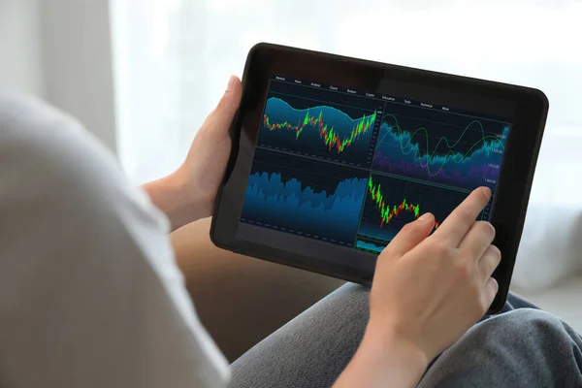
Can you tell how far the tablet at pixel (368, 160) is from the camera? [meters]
0.867
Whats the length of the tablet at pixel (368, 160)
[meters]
0.246
